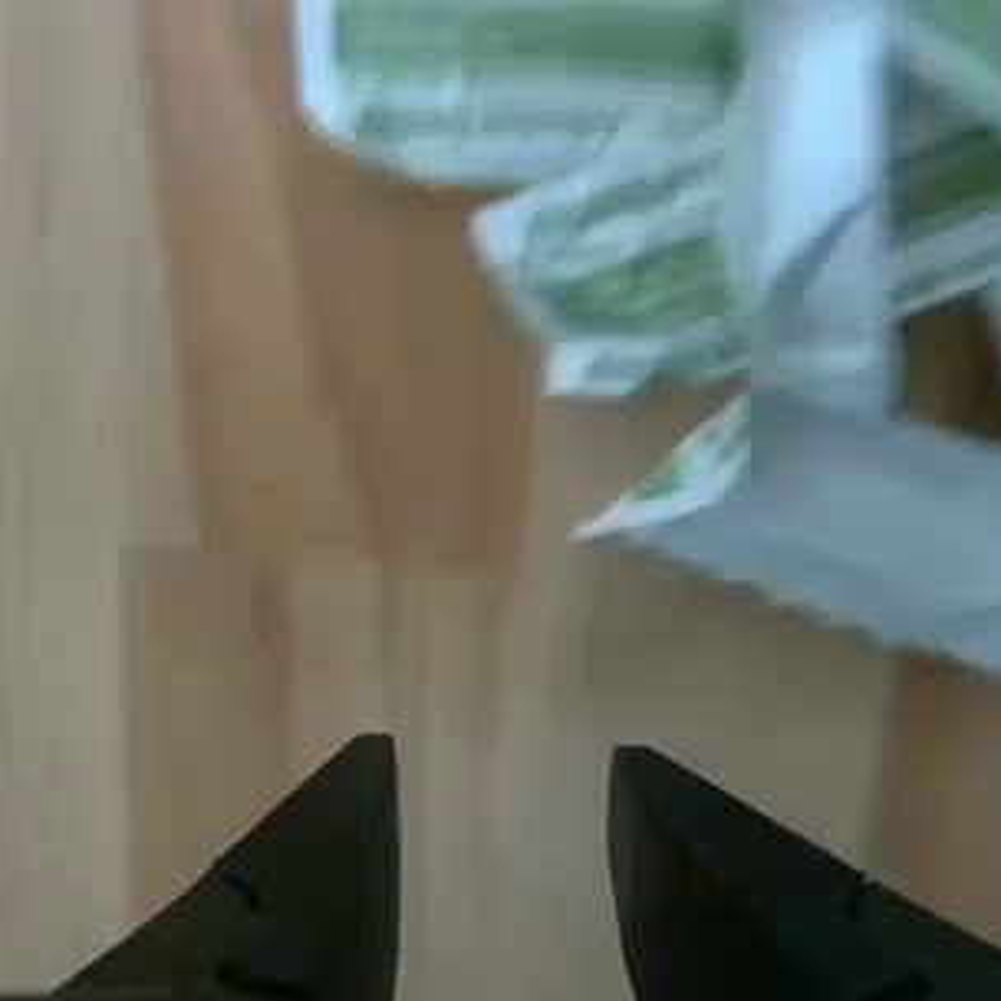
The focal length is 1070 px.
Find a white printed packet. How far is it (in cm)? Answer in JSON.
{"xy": [479, 93], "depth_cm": 10.0}
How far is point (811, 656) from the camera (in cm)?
11.8
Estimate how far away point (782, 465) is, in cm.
10.5
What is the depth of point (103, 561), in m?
0.117
